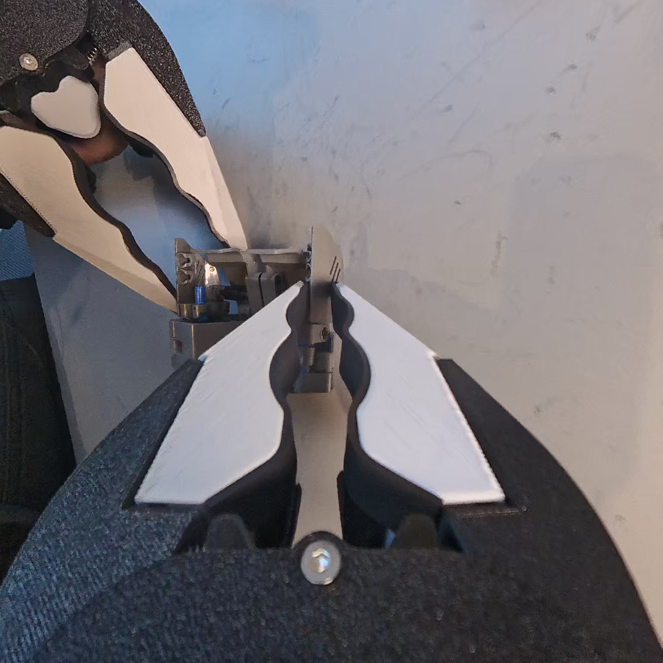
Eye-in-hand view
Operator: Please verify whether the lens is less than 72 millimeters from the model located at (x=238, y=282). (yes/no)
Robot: No
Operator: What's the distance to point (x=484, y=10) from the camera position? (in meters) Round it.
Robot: 0.16 meters
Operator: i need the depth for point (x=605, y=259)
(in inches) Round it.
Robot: 6 inches
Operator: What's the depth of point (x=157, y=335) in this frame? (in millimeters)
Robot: 241 millimeters
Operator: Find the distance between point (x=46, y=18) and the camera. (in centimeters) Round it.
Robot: 13 centimeters
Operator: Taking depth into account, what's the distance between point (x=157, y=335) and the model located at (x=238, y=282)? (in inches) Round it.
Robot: 4 inches
